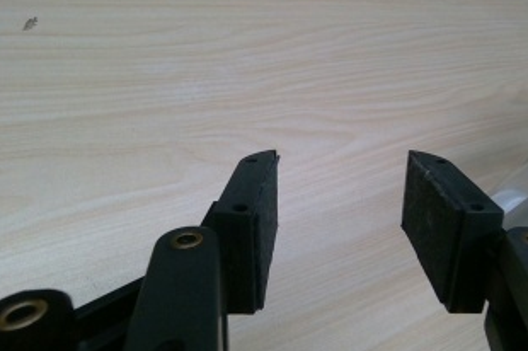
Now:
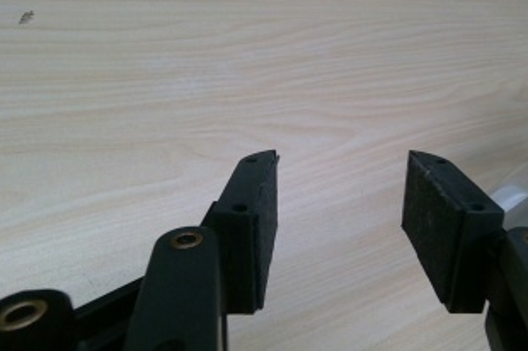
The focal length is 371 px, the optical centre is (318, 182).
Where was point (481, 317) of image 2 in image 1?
[480, 318]
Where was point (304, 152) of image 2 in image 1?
[304, 156]
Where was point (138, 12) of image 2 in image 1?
[140, 18]
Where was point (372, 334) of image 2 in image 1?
[372, 336]
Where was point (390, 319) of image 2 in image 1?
[390, 321]
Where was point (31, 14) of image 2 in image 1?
[35, 20]
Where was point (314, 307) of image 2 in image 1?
[314, 309]
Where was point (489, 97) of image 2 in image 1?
[488, 100]
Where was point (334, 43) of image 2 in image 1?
[334, 47]
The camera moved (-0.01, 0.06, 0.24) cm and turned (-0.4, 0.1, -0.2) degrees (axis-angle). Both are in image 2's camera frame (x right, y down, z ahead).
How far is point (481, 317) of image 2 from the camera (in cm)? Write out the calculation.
Match in image 1: (480, 318)
Lens distortion: small
With the camera's turn undone = (480, 318) rotated by (0.4, -0.1, 0.2) degrees = (478, 316)
Shift in x = 478 - 481 = -3 px, too small to triangulate
Depth by eye ≈ 21.4 cm
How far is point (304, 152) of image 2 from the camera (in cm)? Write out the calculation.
Match in image 1: (304, 156)
Lens distortion: small
With the camera's turn undone = (304, 156) rotated by (0.4, -0.1, 0.2) degrees = (303, 153)
Shift in x = 303 - 304 = -1 px, too small to triangulate
Depth by eye ≈ 24.7 cm
